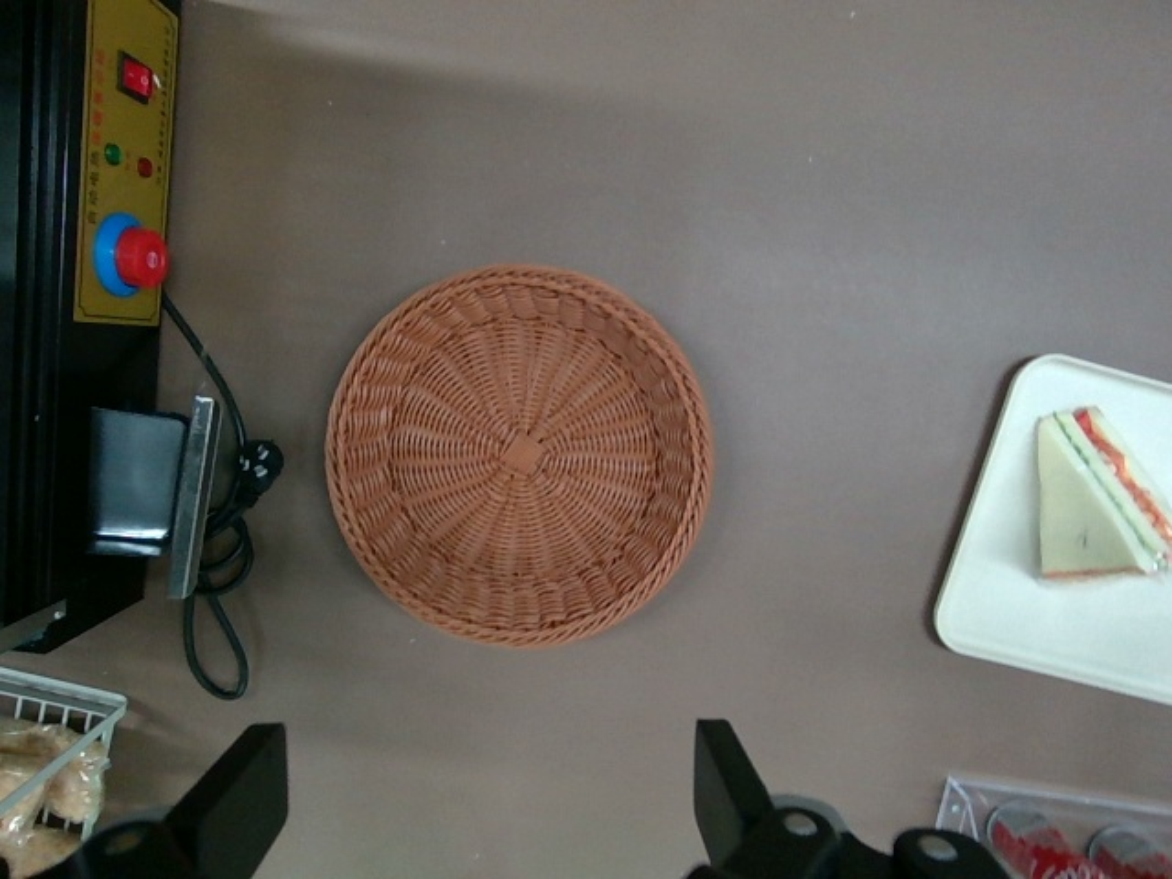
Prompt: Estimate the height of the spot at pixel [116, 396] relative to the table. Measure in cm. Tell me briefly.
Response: Its height is 5.5cm.

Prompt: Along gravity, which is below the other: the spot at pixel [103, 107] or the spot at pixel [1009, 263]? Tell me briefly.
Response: The spot at pixel [1009, 263] is lower.

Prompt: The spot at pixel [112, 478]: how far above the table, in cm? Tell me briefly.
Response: Its height is 6.9cm.

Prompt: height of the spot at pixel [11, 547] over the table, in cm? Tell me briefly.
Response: Its height is 14.0cm.

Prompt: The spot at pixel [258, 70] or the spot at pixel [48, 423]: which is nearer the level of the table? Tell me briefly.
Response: The spot at pixel [258, 70] is lower.

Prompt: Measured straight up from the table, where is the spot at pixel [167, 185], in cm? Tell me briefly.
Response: Its height is 1.8cm.

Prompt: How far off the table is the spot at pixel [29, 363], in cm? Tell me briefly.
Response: It's 13.2cm up.

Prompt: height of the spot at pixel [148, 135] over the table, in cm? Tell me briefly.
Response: Its height is 4.5cm.

